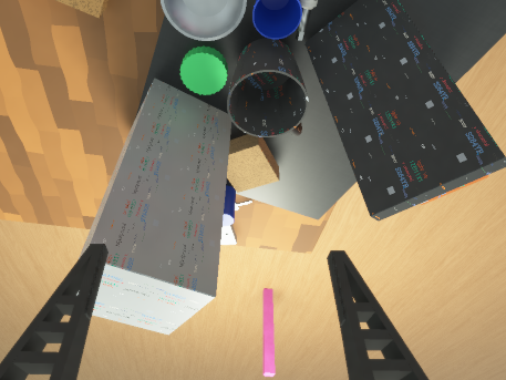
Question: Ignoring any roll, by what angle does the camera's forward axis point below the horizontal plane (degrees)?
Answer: 42

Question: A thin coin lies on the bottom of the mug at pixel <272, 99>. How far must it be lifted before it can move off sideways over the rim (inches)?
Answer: 3.2

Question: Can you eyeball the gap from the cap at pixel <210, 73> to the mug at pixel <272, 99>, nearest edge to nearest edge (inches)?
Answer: 0.4

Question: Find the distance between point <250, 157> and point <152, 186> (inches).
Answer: 7.3

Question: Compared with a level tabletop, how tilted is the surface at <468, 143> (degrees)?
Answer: 76

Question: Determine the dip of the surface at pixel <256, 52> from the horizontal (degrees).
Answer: 84

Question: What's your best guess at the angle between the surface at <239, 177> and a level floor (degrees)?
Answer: 0

